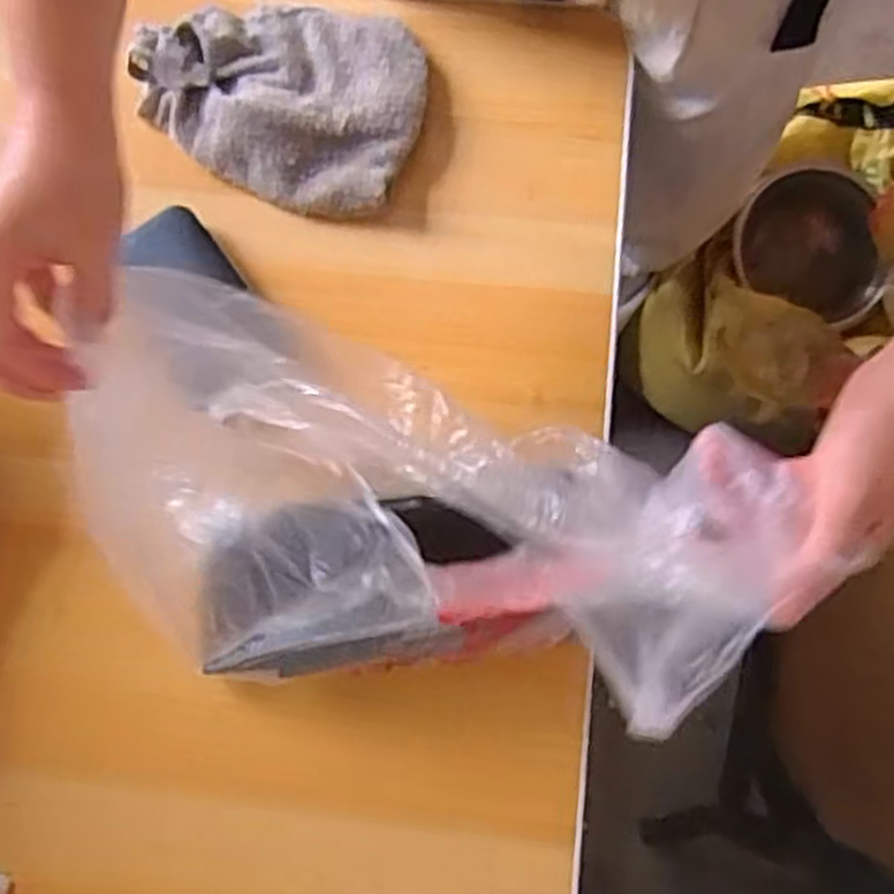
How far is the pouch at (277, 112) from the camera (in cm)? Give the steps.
Endpoints: (136, 108), (425, 108)
Actual size ≈ 21.0 cm
Size in pixels = 425 - 136 = 289 px
Focal length ≈ 920 px
Distance = focal length × actual size / size in pixels = 920 × 21.0 / 289 = 66.9 cm
